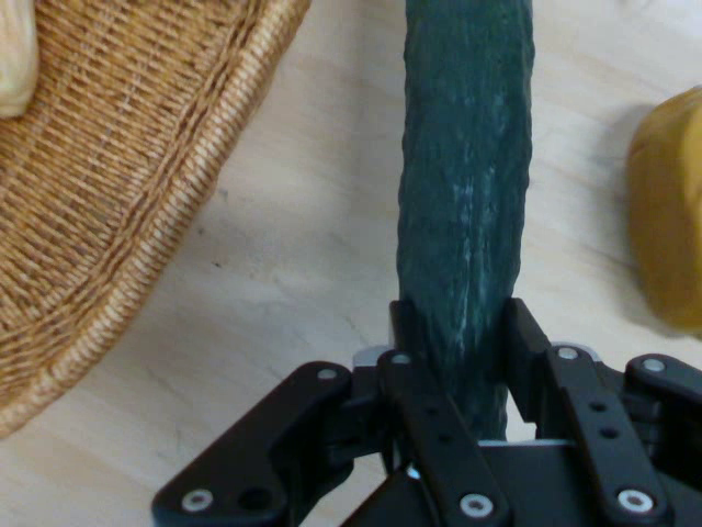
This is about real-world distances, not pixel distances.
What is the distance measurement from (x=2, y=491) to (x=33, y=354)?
0.208ft

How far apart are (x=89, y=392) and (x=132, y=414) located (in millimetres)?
21

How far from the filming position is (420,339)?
0.166 m

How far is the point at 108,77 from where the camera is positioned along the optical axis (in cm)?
28.6

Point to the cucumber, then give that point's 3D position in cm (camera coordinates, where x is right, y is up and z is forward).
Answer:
(466, 210), at (3.1, 1.4, 18.0)

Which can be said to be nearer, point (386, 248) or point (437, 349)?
point (437, 349)

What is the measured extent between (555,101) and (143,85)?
0.174 meters

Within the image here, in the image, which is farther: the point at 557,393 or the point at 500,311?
the point at 500,311

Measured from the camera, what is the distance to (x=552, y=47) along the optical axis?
280 mm

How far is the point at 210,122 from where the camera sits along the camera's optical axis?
8.18 inches

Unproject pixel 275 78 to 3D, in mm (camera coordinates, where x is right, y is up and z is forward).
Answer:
(-33, 80, 290)

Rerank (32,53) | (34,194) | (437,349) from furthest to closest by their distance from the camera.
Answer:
(34,194) > (32,53) > (437,349)

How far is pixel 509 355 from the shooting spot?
17.8 centimetres

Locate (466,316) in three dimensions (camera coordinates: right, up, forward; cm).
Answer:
(3.1, -1.5, 18.0)

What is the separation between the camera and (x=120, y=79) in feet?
0.935

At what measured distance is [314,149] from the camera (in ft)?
0.938

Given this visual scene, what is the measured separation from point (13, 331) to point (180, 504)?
0.688ft

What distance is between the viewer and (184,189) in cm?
20.7
